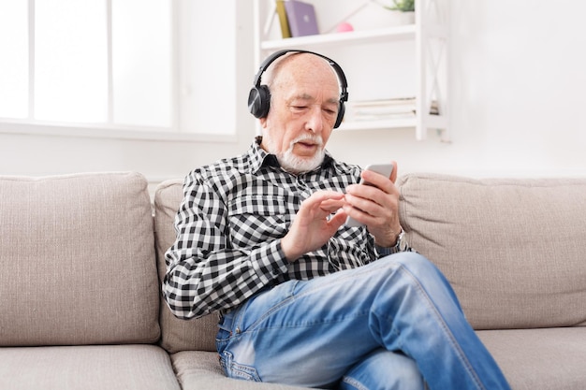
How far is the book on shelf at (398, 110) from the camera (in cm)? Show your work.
Opposite edges: (346, 111), (439, 105)
Real size ≈ 39.9 cm
Size in the image = √((439 − 346)² + (111 − 105)²) = 93 px
Focal length ≈ 750 px
Depth = focal length × real size / size in the image = 750 × 39.9 / 93 = 321.8 cm
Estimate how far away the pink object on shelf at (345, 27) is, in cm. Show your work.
Opposite edges: (335, 29), (353, 28)
Real size ≈ 7.9 cm
Size in the image = √((353 − 335)² + (29 − 28)²) = 18 px
Depth = focal length × real size / size in the image = 750 × 7.9 / 18 = 329.2 cm
